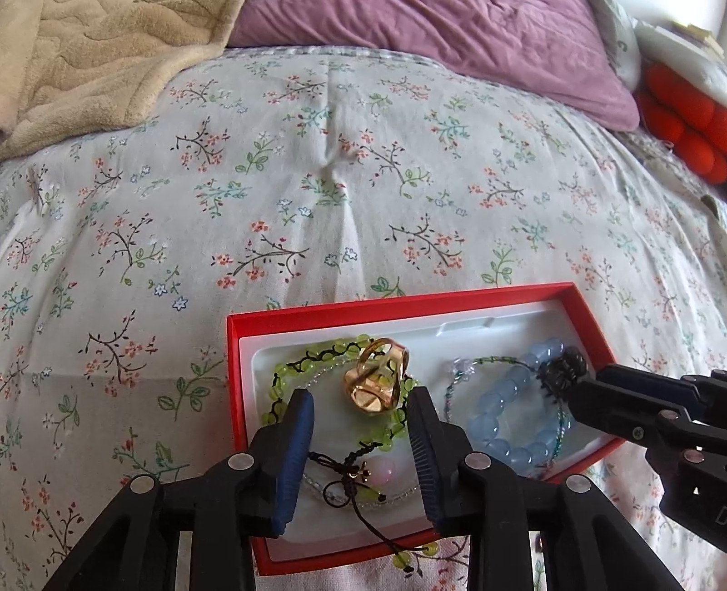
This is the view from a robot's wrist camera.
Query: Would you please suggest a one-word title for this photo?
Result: Trinkets
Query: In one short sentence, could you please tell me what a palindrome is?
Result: A palindrome is a word or phrase that reads the same forwards and backwards, such as "level".
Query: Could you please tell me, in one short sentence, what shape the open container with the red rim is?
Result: It is rectangular.
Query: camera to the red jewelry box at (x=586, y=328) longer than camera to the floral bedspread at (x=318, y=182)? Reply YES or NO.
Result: NO.
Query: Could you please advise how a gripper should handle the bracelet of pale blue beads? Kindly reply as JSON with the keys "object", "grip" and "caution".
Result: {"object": "pale blue beaded bracelet", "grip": "pinch gently across a few beads and lift slowly", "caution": "avoid pulling hard or snagging the neighbouring items, as the string could break"}
